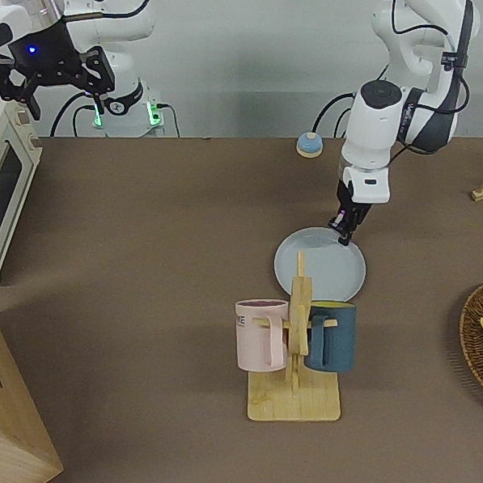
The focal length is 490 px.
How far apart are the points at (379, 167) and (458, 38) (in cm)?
25.0
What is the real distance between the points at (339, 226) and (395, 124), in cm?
23.1
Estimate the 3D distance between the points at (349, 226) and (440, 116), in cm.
27.6
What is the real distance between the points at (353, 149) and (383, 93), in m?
0.108
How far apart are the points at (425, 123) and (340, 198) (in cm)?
20.7
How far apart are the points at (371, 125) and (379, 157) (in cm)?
7.0
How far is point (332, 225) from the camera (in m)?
0.973
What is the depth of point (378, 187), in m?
0.874
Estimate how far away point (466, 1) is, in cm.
82.6
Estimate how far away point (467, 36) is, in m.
0.834
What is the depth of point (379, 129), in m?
0.821
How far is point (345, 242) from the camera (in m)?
1.050
